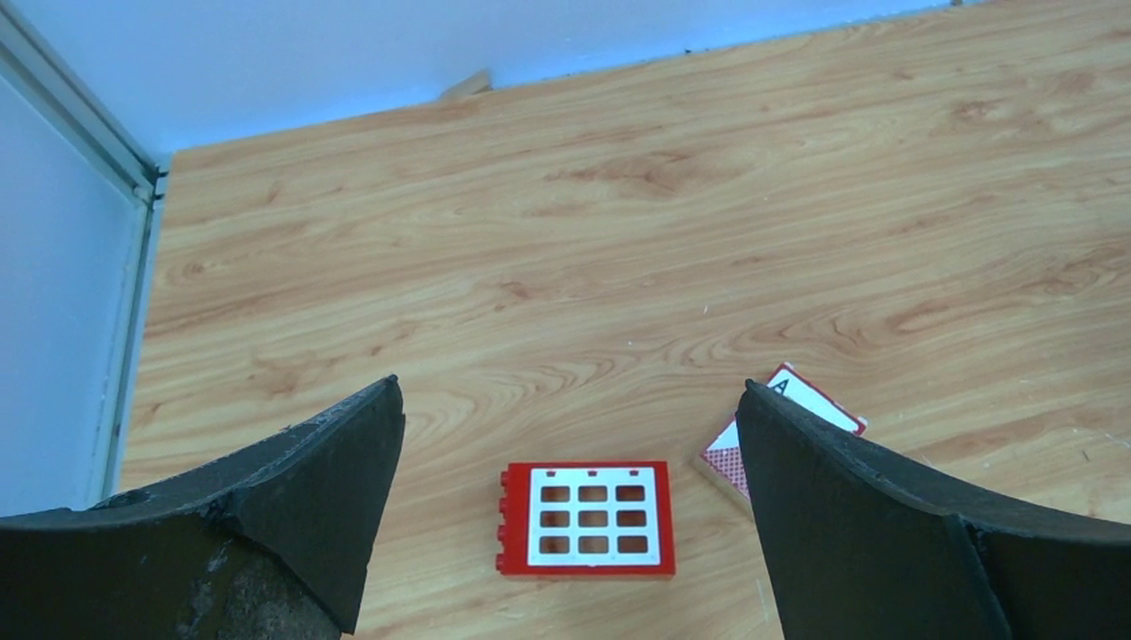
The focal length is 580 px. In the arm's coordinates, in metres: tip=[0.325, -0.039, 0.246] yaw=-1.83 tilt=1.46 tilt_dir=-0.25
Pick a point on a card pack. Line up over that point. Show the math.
Card pack: pixel (723, 463)
Spot straight below the gripper: (594, 554)
Gap right in the image ≈ 0.080 m
Gap up in the image ≈ 0.055 m
Image right, in the arm's axes = (cos(yaw), sin(yaw)) = (cos(-1.83), sin(-1.83)) = (-0.256, -0.967)
Image up, in the arm's axes = (-sin(yaw), cos(yaw)) = (0.967, -0.256)
Move = gap right × image right + gap up × image up = 0.080 × (-0.256, -0.967) + 0.055 × (0.967, -0.256) = (0.033, -0.091) m
Goal = tip + move = (0.325, -0.039) + (0.033, -0.091) = (0.358, -0.130) m
Length of the move = √(0.033² + (-0.091)²) = 0.097 m
Lined up already (within 0.02 m)? 0.097 ≥ 0.02, so no
